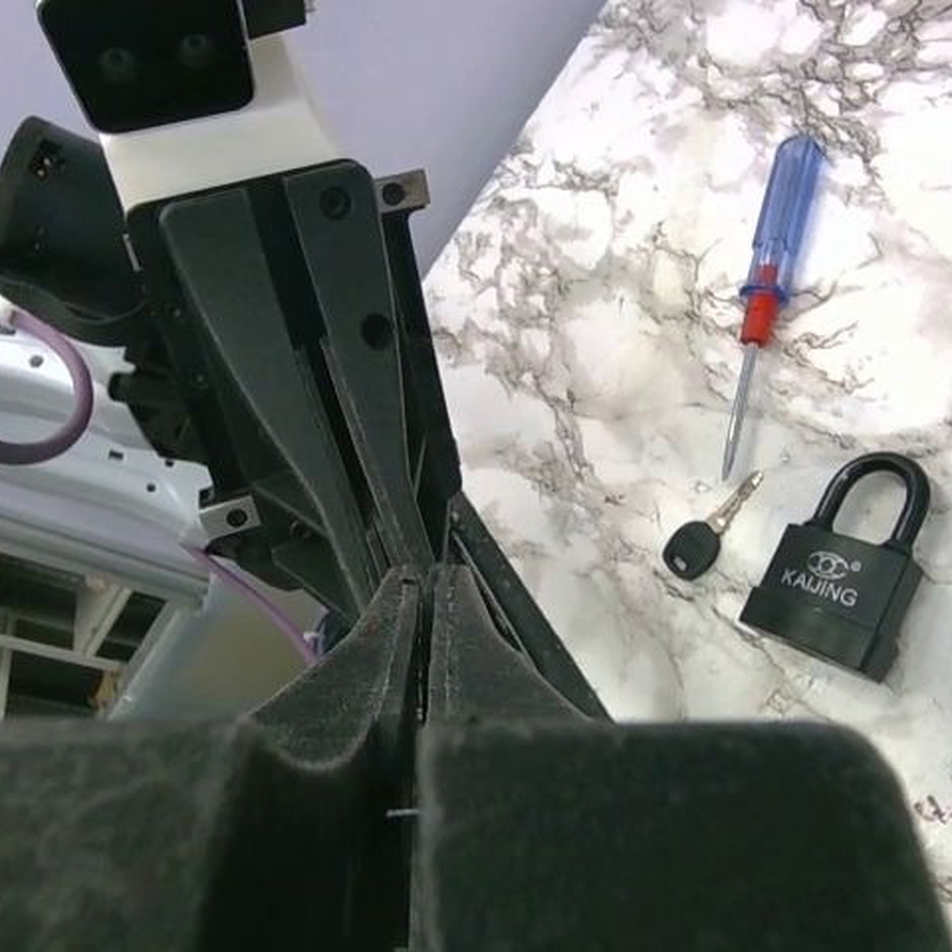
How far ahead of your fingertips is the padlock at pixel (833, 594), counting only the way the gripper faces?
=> Approximately 7.6 cm
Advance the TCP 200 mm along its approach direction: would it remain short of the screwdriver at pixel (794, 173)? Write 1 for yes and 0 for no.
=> 1
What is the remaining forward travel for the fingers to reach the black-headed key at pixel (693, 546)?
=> Approximately 13.8 cm
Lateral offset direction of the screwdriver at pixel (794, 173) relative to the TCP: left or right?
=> Right
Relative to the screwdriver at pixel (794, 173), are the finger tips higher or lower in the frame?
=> Lower
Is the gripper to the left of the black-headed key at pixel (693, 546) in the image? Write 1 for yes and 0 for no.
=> 1
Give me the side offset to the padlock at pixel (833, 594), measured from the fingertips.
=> Right by 14.6 cm
